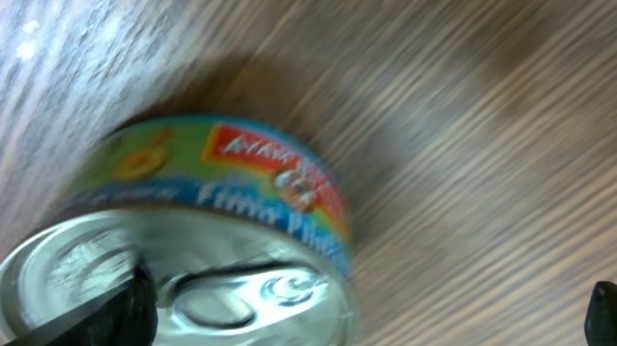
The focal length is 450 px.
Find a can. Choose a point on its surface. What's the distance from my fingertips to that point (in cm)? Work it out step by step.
Where the fingertips would meet: at (370, 300), depth ≈ 9.5 cm
Can: at (202, 193), depth ≈ 8.6 cm
Forward = object depth - fingertip depth = 8.6 - 9.5 = -0.9 cm
Right of the fingertips ≈ -3.2 cm
Down from the fingertips ≈ -2.4 cm
Straight-line distance = √(forward² + right² + down²) = √((-0.9)² + (-3.2)² + (-2.4)²) = 4.1 cm
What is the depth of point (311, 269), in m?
0.094
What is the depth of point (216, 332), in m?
0.108
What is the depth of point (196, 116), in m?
0.104
